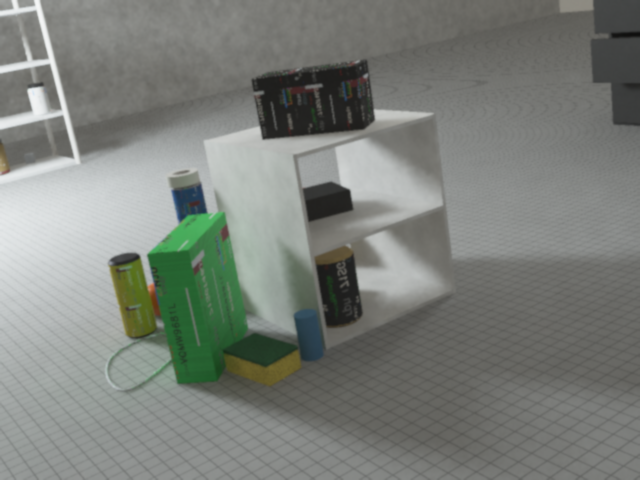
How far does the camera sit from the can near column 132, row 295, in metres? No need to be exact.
approx. 1.3 meters
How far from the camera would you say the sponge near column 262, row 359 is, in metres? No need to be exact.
approx. 1.1 meters
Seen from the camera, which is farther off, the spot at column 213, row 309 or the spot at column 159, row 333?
the spot at column 159, row 333
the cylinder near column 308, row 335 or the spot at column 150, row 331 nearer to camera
the cylinder near column 308, row 335
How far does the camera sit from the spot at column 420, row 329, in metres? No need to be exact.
approx. 1.2 meters
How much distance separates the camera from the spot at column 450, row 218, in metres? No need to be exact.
approx. 1.7 meters
